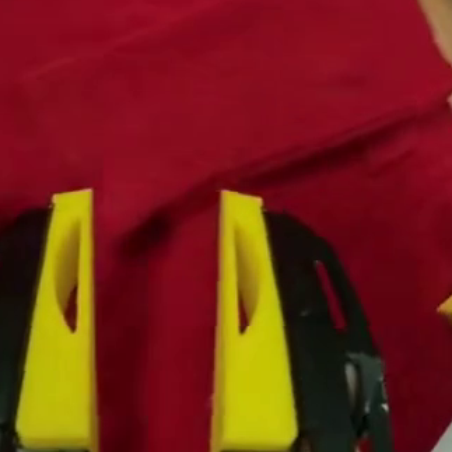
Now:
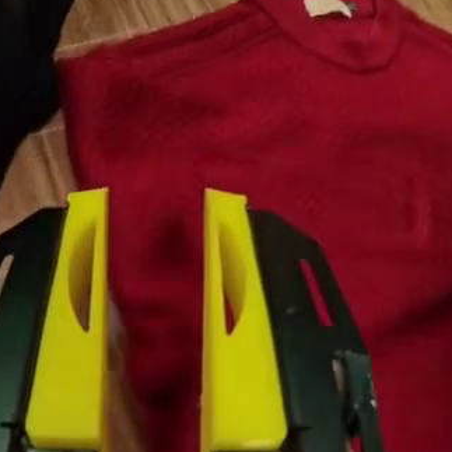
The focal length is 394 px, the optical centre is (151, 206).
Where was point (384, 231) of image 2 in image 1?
[225, 109]
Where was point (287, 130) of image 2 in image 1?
[107, 7]
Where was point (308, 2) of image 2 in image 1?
out of view
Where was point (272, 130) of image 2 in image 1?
[88, 7]
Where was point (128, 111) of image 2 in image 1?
out of view
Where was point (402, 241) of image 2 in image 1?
[248, 120]
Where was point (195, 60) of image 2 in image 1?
out of view
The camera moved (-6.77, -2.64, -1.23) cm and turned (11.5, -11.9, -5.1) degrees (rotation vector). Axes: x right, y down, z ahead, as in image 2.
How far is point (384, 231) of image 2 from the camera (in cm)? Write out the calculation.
Same point in image 1: (225, 109)
Lens distortion: too large to triangulate
Depth by eye ≈ 27.4 cm
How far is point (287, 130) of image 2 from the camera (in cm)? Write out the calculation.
Same point in image 1: (107, 7)
Lens distortion: too large to triangulate
Depth by eye ≈ 28.2 cm
